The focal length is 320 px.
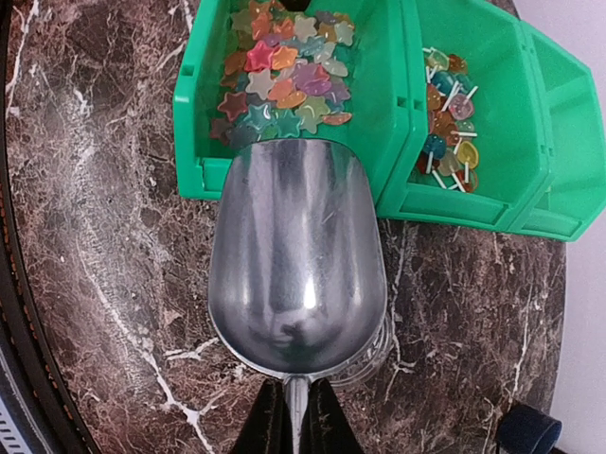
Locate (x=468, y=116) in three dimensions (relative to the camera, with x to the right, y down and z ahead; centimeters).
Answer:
(15.8, -10.1, 25.4)

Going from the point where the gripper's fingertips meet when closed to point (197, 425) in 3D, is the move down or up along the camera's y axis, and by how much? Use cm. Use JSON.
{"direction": "down", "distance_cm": 13.8}

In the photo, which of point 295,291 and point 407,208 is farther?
point 407,208

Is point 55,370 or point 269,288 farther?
point 55,370

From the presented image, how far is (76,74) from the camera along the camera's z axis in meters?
0.220

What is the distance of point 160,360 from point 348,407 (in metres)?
0.198

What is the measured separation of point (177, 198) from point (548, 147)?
0.967 feet

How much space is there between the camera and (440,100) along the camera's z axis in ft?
0.807

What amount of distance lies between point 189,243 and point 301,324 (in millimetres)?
188

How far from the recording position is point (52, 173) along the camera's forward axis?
0.220m

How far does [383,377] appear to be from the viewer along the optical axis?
31.6 cm

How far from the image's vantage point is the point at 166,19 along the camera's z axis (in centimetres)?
23.9

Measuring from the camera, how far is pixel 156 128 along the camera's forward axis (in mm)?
245

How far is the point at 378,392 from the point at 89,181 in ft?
1.151

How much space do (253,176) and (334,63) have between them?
0.527 ft

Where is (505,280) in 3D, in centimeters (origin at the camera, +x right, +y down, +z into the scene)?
(27.9, 7.0, 36.4)

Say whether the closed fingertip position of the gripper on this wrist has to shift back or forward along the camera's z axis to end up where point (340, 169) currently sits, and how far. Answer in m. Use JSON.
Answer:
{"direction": "forward", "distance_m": 0.019}

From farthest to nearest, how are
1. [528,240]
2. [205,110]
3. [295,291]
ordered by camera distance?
1. [528,240]
2. [205,110]
3. [295,291]

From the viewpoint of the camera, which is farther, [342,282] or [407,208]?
[407,208]

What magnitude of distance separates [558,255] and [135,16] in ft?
2.118

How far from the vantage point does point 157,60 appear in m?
0.240

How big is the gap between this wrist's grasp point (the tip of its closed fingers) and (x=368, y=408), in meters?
0.277

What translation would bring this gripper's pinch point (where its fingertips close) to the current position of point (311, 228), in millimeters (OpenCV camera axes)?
(5, -52, 10)

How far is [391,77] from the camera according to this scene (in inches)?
6.50

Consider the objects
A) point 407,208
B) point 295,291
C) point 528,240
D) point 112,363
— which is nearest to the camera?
point 295,291

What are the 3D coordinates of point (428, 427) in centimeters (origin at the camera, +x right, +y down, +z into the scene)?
(17.5, 26.1, 34.3)

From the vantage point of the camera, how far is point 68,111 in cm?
22.1
